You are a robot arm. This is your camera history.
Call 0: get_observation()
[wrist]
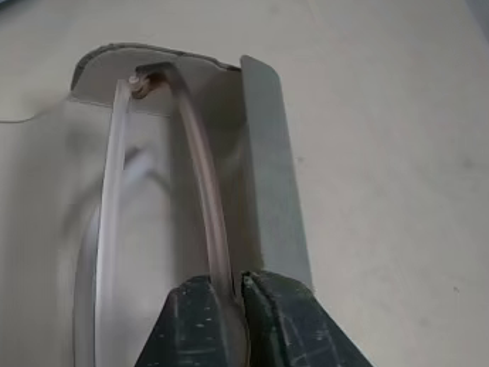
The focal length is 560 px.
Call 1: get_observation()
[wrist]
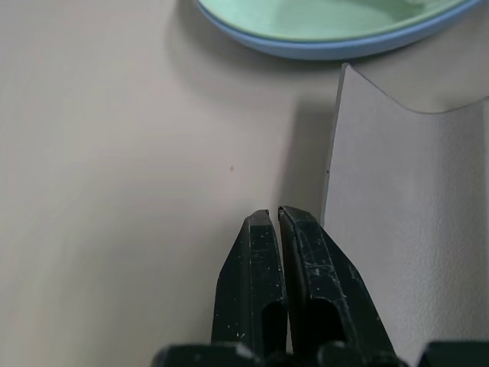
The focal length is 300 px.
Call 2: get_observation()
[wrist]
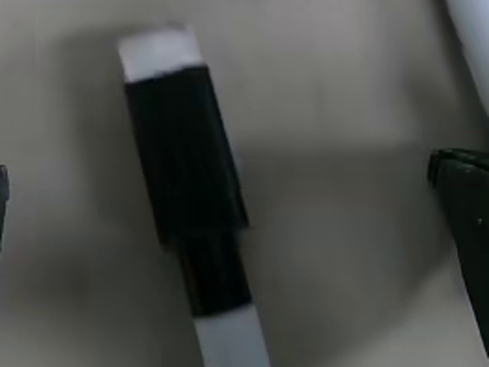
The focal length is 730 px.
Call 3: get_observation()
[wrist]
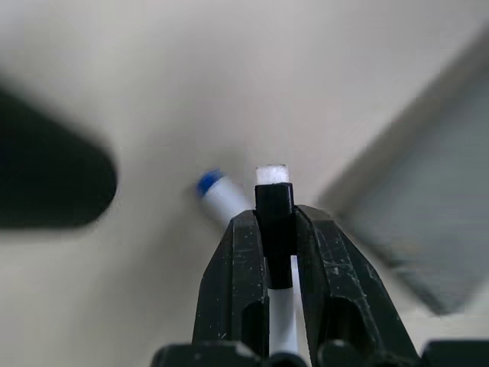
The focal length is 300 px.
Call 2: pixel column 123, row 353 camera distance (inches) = 4
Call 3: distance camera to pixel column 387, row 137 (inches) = 6
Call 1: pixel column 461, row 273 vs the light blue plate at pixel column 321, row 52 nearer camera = pixel column 461, row 273
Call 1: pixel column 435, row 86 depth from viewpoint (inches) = 6
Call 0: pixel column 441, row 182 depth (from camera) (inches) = 7
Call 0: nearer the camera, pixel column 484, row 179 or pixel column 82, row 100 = pixel column 82, row 100
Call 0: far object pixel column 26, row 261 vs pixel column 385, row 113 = pixel column 385, row 113
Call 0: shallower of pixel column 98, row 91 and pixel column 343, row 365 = pixel column 343, row 365
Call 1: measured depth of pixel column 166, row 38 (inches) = 9
